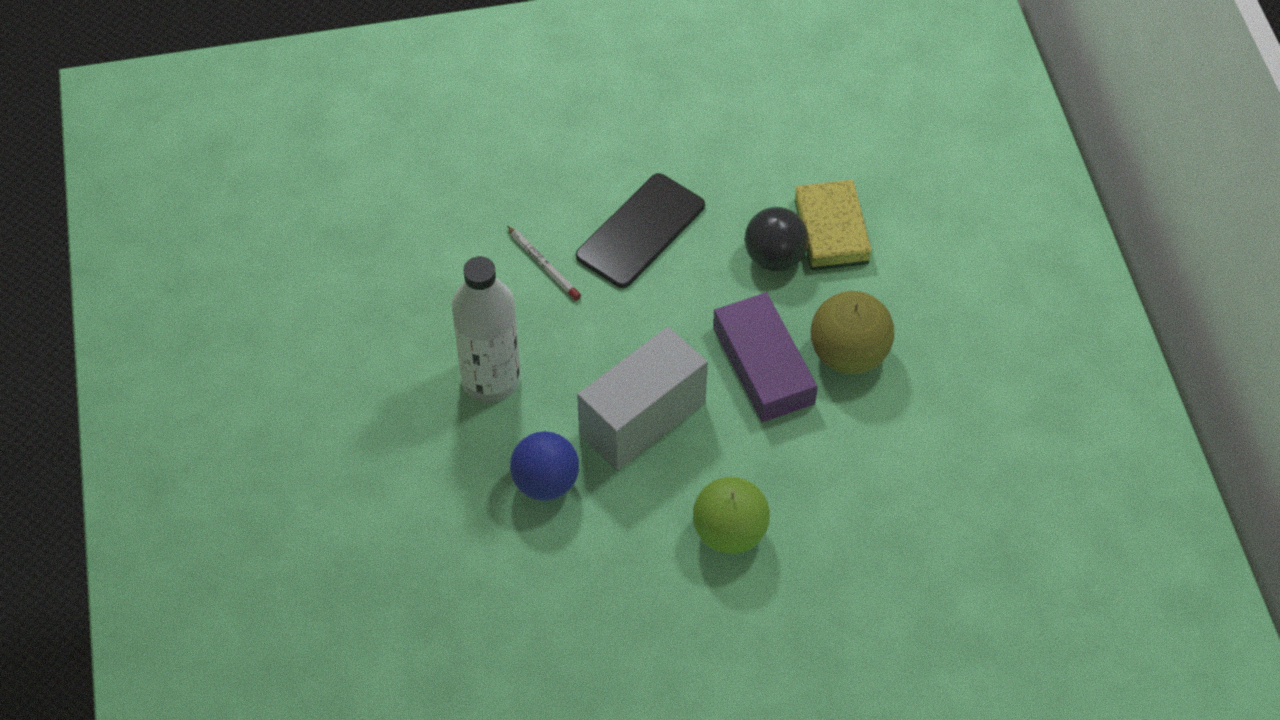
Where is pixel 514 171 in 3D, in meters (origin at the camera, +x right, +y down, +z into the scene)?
(-0.135, -0.203, 2.217)

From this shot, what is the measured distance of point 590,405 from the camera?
196.1 cm

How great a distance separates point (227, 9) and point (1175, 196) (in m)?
1.962

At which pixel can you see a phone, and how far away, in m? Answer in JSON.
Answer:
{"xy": [640, 230], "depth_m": 2.162}

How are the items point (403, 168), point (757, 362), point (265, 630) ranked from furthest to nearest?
1. point (403, 168)
2. point (757, 362)
3. point (265, 630)

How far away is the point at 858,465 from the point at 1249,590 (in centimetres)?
38.5

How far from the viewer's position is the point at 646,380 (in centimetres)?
197.7

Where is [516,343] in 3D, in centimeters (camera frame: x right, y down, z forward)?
(-12.0, -1.6, 200.6)

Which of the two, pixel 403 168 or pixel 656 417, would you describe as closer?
pixel 656 417

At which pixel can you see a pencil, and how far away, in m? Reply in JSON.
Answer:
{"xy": [545, 264], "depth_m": 2.137}

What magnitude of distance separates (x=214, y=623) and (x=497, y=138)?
2.079 feet

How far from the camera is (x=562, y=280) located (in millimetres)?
2125

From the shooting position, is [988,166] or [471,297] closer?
[471,297]

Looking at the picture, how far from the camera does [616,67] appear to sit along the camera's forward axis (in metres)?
2.300

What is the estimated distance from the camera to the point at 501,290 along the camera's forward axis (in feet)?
6.373

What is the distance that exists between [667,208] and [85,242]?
0.614 meters

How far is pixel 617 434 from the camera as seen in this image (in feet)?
6.403

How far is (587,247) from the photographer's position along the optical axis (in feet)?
7.053

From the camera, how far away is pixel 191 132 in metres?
2.247
